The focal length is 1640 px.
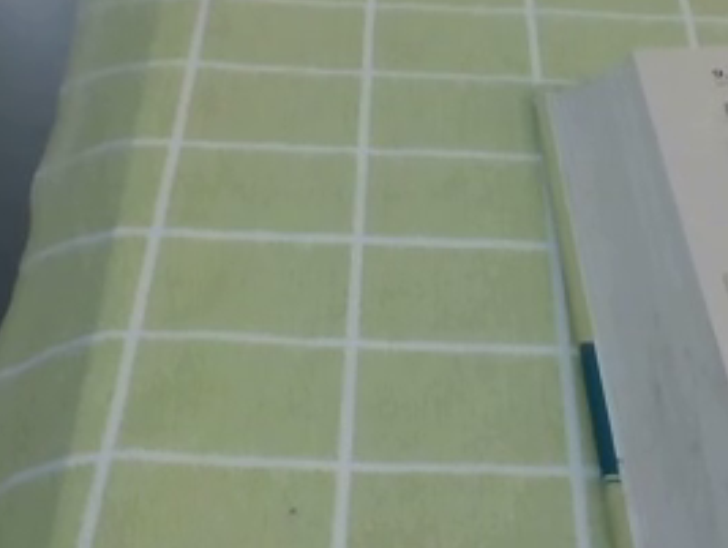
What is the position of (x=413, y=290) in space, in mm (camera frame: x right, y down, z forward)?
(12, 4, 402)

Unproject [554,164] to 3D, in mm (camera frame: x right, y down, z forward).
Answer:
(52, -30, 445)

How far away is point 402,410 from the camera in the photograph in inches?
14.39

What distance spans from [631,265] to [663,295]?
18 mm

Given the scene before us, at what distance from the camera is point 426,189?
438mm

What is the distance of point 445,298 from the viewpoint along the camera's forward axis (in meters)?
0.399

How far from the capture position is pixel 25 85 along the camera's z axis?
65.3cm

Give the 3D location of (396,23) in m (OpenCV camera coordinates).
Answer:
(0.010, -0.077, 0.512)

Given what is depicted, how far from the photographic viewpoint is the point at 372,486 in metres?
0.345

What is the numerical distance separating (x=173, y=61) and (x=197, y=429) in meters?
0.163

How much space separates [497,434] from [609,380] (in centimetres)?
3.0

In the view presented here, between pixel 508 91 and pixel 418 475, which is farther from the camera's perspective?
pixel 508 91

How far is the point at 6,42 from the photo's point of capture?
25.24 inches

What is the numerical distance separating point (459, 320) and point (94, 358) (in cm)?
8.4

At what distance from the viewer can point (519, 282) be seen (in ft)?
1.326

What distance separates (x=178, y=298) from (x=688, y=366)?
0.123m

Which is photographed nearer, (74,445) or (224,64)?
(74,445)

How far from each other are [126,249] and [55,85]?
0.827 ft

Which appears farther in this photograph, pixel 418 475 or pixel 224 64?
pixel 224 64

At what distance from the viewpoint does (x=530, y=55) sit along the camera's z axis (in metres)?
0.497

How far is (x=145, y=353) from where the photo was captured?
1.251ft
